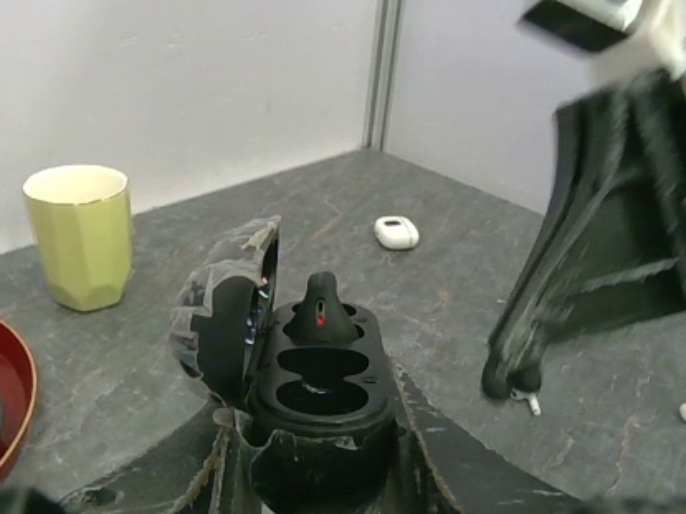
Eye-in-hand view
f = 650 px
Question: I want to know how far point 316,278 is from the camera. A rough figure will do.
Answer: Roughly 14cm.

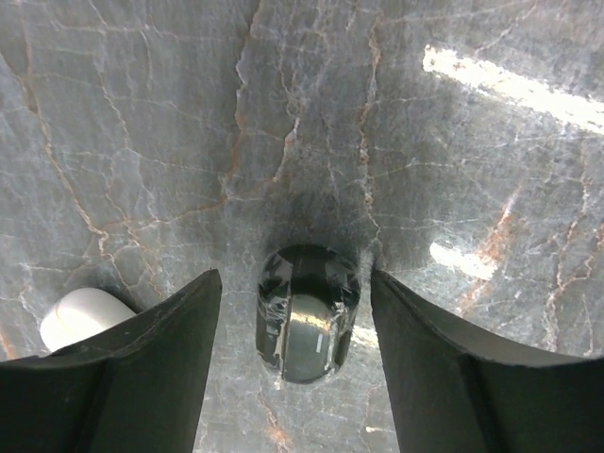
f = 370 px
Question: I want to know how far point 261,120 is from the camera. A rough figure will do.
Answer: Roughly 13cm.

